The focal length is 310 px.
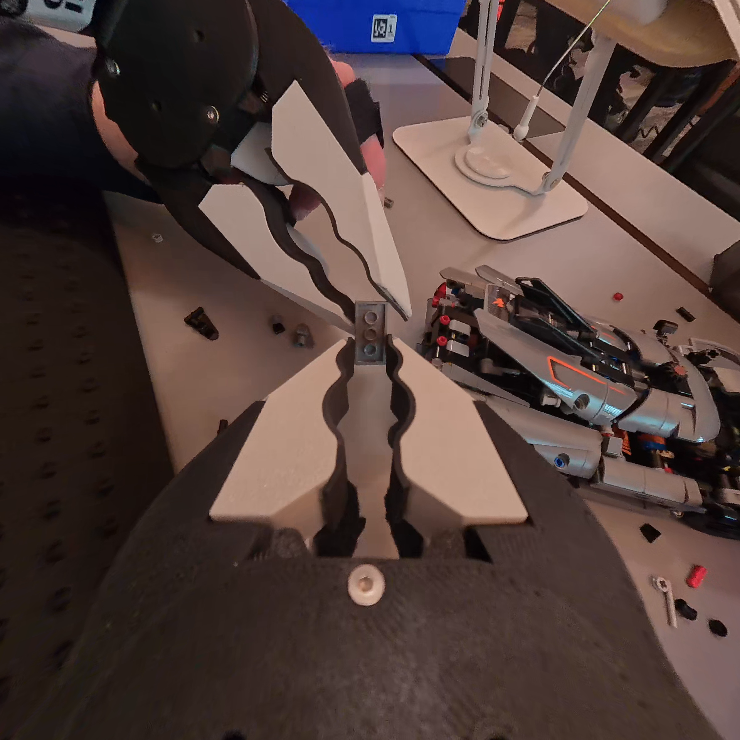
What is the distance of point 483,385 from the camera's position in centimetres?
16.8

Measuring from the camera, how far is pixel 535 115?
0.480 metres

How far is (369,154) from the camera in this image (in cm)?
15.7

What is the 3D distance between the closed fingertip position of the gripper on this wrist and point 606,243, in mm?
354

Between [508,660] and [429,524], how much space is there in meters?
0.029

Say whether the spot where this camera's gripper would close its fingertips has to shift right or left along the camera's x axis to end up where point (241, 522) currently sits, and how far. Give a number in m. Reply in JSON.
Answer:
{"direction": "left", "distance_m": 0.026}

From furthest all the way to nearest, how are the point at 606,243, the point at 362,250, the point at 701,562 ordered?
1. the point at 606,243
2. the point at 701,562
3. the point at 362,250

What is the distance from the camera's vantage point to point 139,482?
0.169 m

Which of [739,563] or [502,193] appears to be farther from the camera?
[502,193]

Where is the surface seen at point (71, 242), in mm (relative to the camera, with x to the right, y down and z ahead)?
(-230, -98, 239)

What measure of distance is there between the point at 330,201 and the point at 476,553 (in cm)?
13.4

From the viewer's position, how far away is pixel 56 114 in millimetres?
194

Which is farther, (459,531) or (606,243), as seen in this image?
(606,243)

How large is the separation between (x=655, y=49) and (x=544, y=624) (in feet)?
1.059

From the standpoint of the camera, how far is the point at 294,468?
2.87 inches

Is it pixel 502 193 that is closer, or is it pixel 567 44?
pixel 502 193

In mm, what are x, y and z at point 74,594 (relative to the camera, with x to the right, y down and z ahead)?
(-135, 103, 142)

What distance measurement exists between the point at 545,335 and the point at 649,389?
73 mm

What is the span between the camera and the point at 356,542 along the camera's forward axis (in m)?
0.183

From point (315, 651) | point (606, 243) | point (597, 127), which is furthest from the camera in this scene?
point (597, 127)

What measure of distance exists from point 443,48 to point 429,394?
72.8cm

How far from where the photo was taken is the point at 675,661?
6.81 inches

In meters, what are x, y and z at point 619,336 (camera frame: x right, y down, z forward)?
(0.153, -0.020, 0.190)

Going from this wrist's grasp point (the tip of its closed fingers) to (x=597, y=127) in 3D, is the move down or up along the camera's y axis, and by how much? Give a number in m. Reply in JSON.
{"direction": "up", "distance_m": 0.365}

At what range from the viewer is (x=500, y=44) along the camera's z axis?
1.901 m

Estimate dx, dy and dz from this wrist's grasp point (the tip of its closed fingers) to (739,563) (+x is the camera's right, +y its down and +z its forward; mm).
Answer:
(239, 141, 49)

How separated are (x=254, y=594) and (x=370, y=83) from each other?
0.626m
